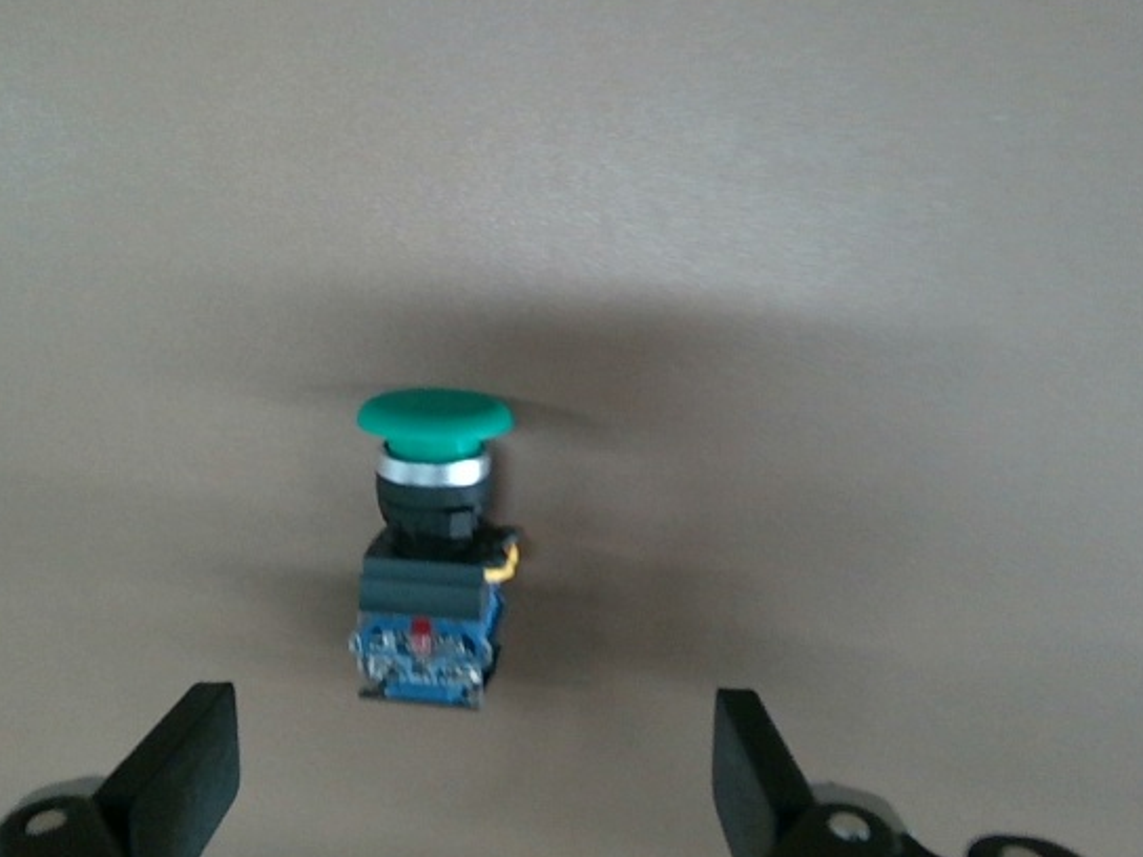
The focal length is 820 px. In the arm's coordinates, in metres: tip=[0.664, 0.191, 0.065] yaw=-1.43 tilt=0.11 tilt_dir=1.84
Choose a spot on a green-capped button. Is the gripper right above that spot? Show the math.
Green-capped button: pixel (431, 559)
Spot straight below the gripper: (523, 590)
Offset right in the image ≈ -0.019 m
Offset up in the image ≈ 0.018 m
Image right, in the arm's axes = (cos(yaw), sin(yaw)) = (cos(-1.43), sin(-1.43)) = (0.140, -0.990)
Image up, in the arm's axes = (-sin(yaw), cos(yaw)) = (0.990, 0.140)
Move = offset right × image right + offset up × image up = -0.019 × (0.140, -0.990) + 0.018 × (0.990, 0.140) = (0.015, 0.021) m
Target = tip + move = (0.664, 0.191) + (0.015, 0.021) = (0.679, 0.212) m
Distance to move = √(0.015² + 0.021²) = 0.026 m
Lined up (within 0.02 m)? 0.026 ≥ 0.02, so no
